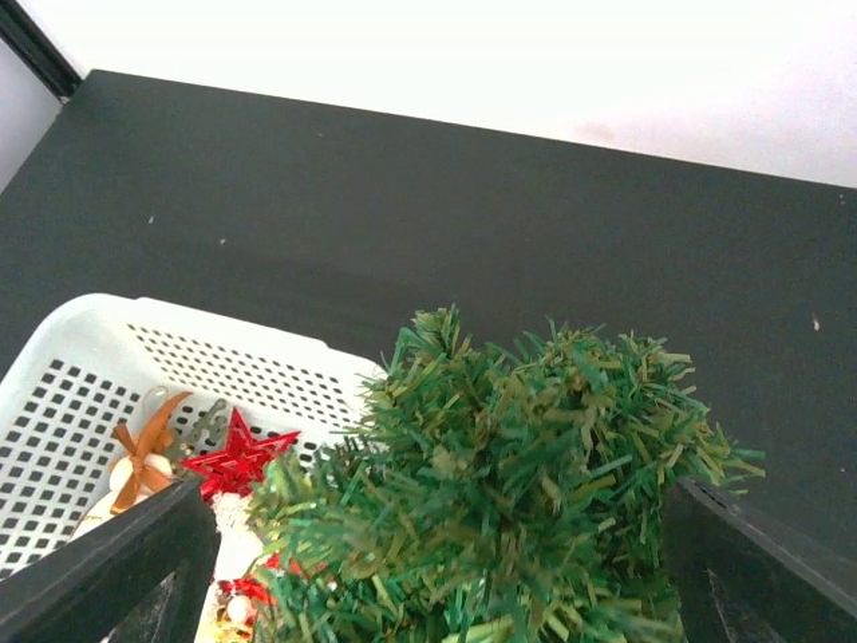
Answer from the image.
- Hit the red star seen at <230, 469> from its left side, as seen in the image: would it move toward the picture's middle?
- Yes
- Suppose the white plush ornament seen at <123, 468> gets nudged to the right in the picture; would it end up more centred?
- Yes
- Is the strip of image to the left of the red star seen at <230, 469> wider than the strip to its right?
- No
